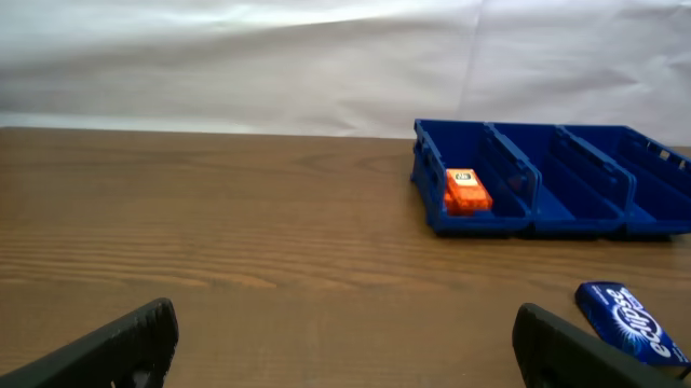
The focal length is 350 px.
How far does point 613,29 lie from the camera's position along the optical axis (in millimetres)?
505

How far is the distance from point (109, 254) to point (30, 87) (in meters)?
0.42

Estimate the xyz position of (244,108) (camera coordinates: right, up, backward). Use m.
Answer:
(-0.152, 0.141, -0.569)

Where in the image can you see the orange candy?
(465, 191)

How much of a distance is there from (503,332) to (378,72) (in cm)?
39.9

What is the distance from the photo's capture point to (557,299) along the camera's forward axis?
12.44 inches

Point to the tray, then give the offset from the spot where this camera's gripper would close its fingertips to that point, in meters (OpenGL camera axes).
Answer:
(556,220), offset (0.228, 0.009, -0.265)

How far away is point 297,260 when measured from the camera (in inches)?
13.64

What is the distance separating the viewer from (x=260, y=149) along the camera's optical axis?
55.7cm

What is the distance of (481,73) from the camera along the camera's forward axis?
1.754 ft

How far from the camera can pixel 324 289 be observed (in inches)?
12.44

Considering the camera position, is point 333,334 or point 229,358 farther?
point 333,334

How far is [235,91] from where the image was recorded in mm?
553

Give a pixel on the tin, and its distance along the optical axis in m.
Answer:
(629, 321), 0.266 m

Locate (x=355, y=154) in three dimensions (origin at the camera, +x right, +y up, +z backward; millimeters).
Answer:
(28, 64, -553)

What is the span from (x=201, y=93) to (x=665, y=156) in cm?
63.0

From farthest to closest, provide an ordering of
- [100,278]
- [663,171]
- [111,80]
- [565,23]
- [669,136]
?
[669,136]
[111,80]
[565,23]
[663,171]
[100,278]

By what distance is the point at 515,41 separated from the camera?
1.674ft

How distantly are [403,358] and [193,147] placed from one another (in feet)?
1.47

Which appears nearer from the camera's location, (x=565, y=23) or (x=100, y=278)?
(x=100, y=278)
